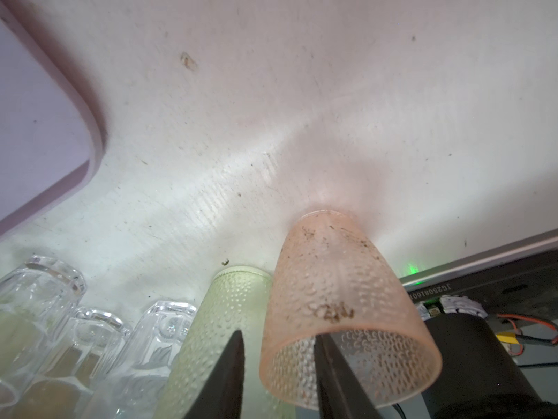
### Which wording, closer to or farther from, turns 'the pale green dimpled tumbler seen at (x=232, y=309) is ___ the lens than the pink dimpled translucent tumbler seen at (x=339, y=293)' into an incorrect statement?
closer to

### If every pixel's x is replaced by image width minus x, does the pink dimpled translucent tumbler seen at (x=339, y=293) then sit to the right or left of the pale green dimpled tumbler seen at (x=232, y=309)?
left

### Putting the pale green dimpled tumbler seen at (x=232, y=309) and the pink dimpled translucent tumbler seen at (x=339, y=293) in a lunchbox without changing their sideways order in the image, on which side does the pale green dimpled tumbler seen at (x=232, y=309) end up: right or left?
left

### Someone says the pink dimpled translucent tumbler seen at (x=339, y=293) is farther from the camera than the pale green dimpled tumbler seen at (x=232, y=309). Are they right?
no

